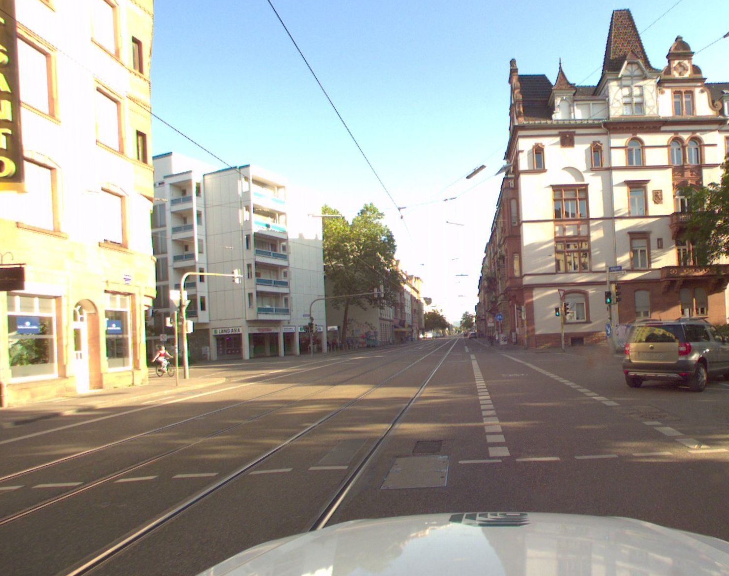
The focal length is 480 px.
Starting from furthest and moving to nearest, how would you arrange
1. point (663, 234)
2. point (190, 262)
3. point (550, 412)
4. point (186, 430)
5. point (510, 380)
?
point (190, 262) → point (663, 234) → point (510, 380) → point (186, 430) → point (550, 412)

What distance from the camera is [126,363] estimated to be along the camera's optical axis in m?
20.8

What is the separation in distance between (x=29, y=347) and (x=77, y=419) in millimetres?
6521

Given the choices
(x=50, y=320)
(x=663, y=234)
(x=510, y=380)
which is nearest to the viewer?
(x=510, y=380)

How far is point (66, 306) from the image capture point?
59.1 ft

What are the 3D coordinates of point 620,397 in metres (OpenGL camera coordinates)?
(5.29, -2.23, -8.89)

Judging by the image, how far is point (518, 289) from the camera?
36.4m

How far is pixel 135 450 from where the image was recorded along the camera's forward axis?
8.03 meters

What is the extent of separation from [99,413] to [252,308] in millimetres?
35864

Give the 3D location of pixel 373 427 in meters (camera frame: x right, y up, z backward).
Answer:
(0.20, -2.27, -7.96)

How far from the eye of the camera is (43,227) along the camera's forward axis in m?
17.8

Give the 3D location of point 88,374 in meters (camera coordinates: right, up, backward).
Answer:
(-9.00, -3.03, -19.06)

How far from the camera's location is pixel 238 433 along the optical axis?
856 cm

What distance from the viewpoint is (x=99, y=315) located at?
19315 millimetres

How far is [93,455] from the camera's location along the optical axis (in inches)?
322

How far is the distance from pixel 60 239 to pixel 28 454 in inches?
429

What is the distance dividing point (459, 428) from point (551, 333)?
29.7 metres

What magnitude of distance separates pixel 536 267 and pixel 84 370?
27607mm

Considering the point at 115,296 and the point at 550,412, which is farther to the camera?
the point at 115,296

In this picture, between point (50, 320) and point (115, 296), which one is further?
point (115, 296)

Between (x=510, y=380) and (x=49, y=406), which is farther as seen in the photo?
(x=49, y=406)

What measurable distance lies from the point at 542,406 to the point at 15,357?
620 inches

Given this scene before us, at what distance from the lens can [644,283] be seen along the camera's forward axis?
107 ft
